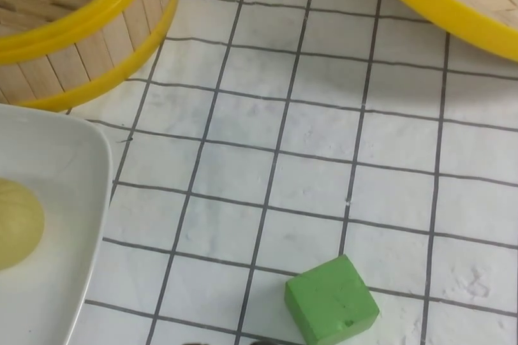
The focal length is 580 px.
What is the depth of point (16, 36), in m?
0.338
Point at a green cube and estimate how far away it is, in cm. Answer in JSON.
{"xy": [328, 297], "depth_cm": 28.6}
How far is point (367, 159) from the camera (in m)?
0.359
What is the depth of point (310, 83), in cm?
38.8
